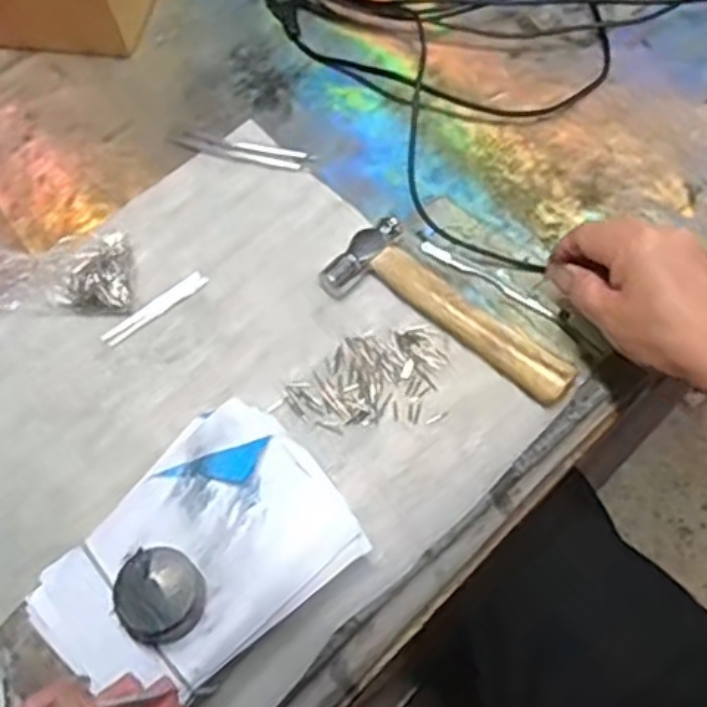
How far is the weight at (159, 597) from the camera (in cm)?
38.1
